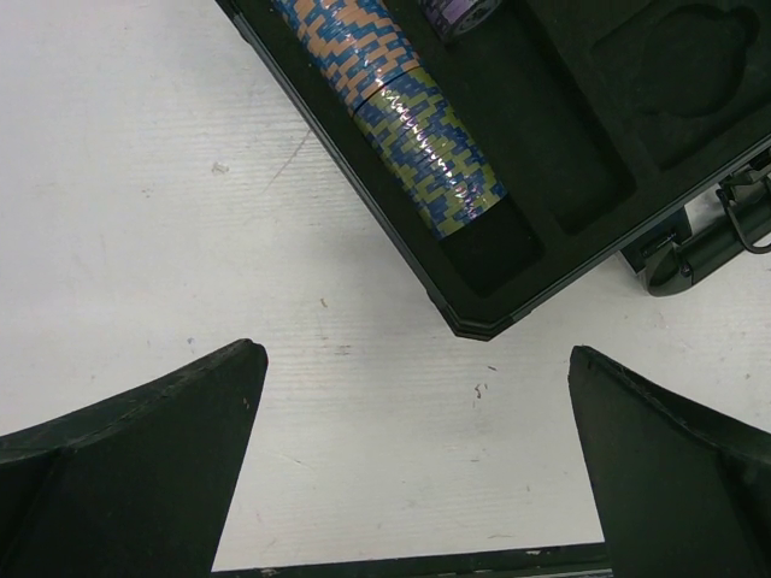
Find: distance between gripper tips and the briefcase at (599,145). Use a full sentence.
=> The straight-line distance between the gripper tips and the briefcase at (599,145) is 0.159 m.
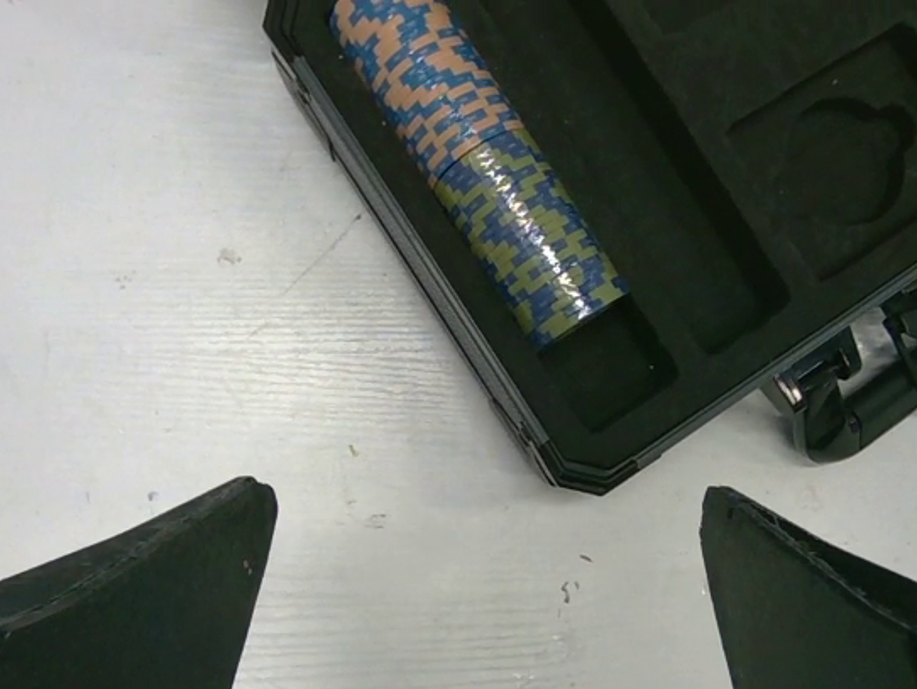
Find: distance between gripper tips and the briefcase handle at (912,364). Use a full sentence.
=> The straight-line distance between the gripper tips and the briefcase handle at (912,364) is 0.233 m.
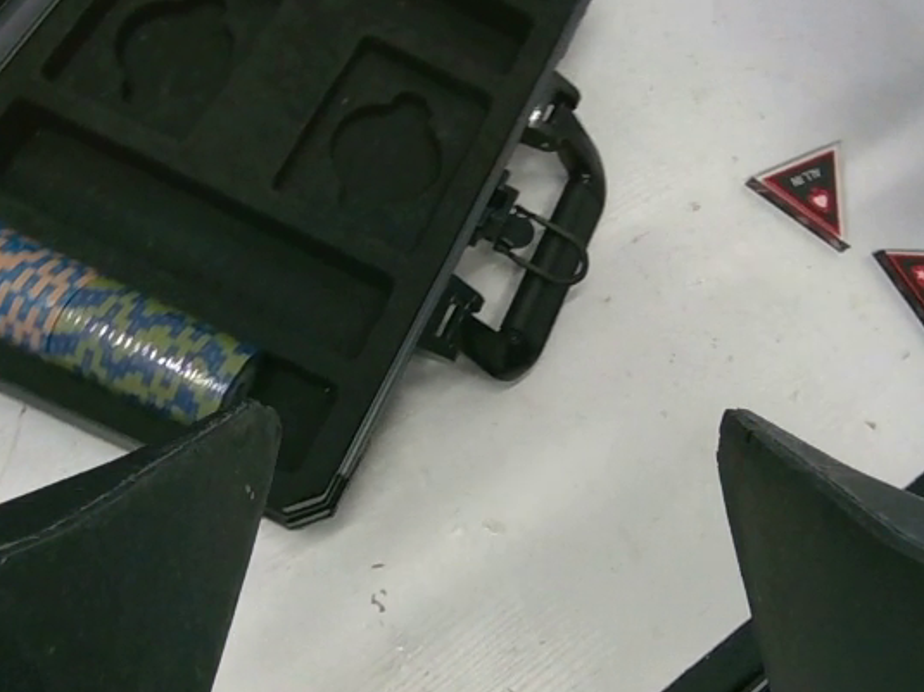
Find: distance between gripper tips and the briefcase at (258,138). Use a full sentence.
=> The straight-line distance between the gripper tips and the briefcase at (258,138) is 0.229 m.
